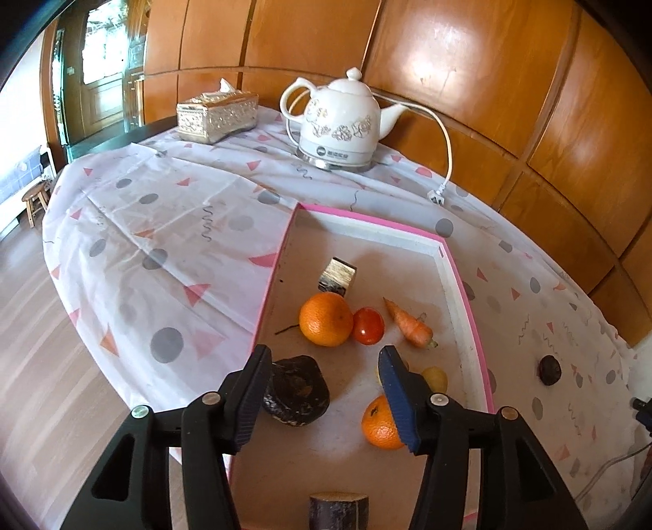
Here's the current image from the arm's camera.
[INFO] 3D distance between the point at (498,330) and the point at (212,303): 31.4cm
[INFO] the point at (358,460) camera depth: 13.8cm
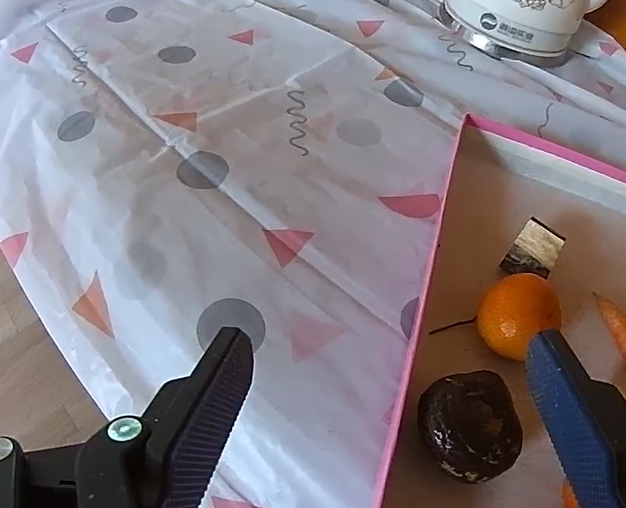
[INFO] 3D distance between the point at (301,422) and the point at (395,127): 20.8cm
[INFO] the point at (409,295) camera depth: 22.4cm
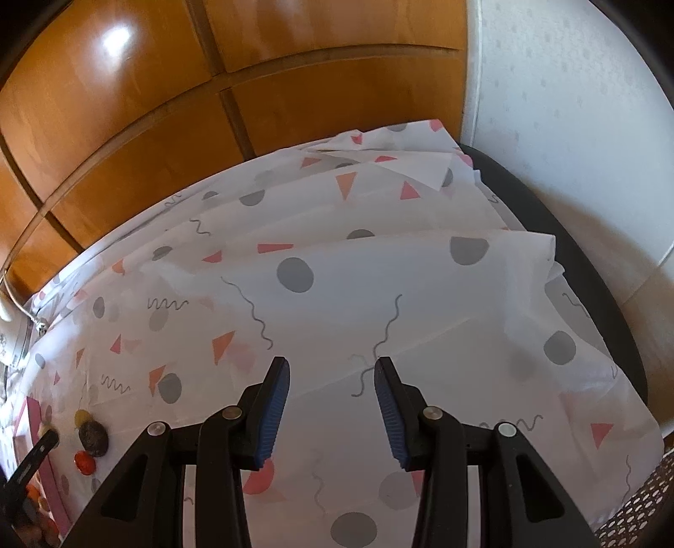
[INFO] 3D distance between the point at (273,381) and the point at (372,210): 21.1cm
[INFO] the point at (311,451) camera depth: 15.5cm
